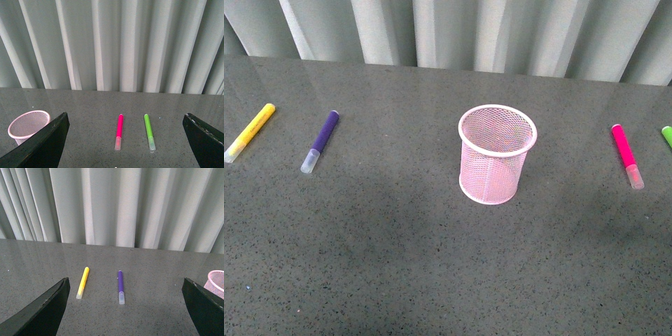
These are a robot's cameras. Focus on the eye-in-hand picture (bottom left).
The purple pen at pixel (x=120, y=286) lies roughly thirty-four centimetres from the fingertips.
